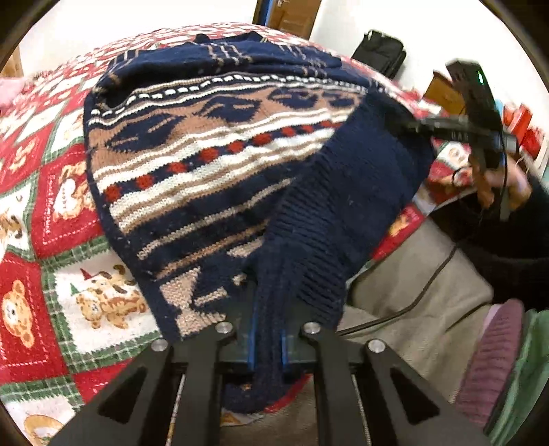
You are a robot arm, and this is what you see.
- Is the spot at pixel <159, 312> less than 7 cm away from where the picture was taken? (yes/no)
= No.
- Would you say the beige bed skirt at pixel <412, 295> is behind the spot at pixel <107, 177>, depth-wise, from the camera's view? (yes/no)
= Yes.
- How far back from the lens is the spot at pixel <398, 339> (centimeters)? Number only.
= 12.8
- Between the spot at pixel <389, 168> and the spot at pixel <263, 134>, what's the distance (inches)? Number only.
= 5.2
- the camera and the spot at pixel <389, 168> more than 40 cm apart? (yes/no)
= No.
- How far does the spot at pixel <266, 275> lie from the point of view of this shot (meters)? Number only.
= 0.109
